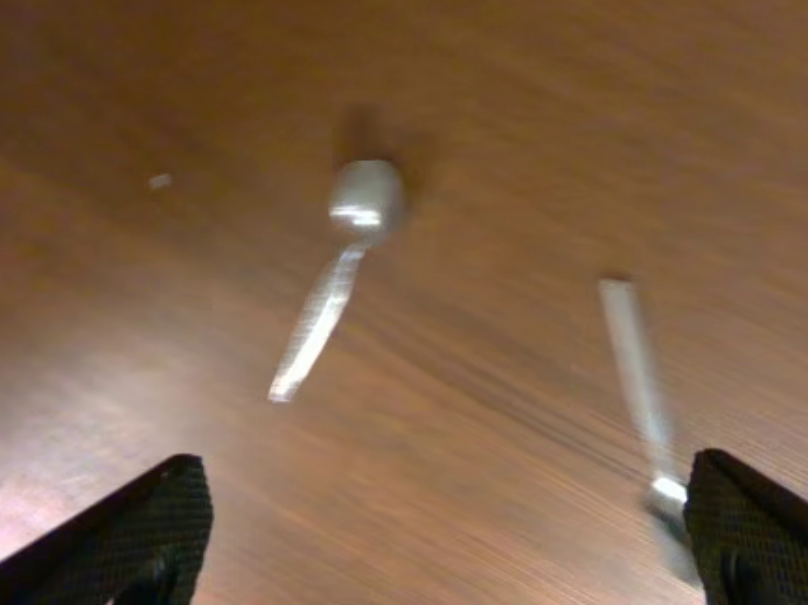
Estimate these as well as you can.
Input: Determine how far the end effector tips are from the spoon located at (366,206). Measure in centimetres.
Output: approximately 19.0 centimeters
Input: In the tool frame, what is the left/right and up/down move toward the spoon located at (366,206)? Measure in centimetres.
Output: left by 3.9 centimeters, then down by 2.1 centimeters
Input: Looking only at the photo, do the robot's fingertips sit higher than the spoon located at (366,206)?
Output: no
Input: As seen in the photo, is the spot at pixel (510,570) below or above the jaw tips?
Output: below
